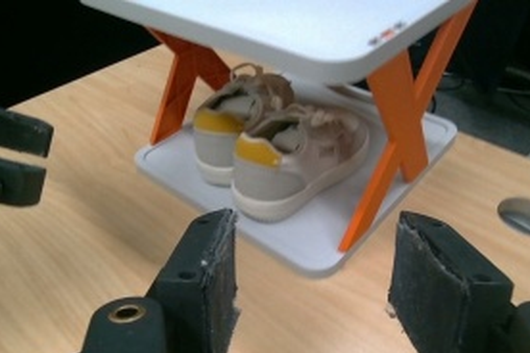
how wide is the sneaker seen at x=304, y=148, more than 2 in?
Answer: yes
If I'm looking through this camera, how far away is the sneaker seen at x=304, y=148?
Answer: 32.7 cm.
